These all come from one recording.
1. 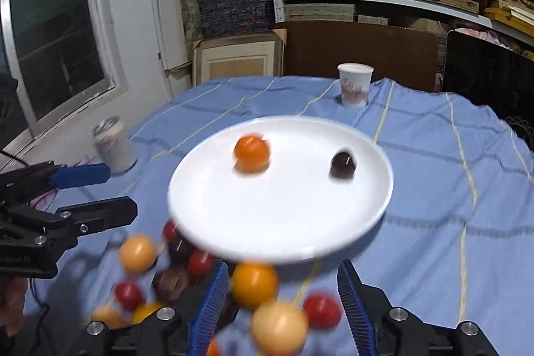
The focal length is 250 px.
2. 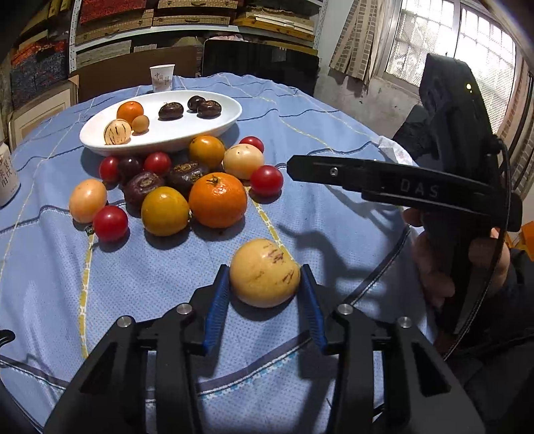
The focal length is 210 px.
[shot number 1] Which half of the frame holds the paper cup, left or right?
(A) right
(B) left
A
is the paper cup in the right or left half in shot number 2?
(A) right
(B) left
B
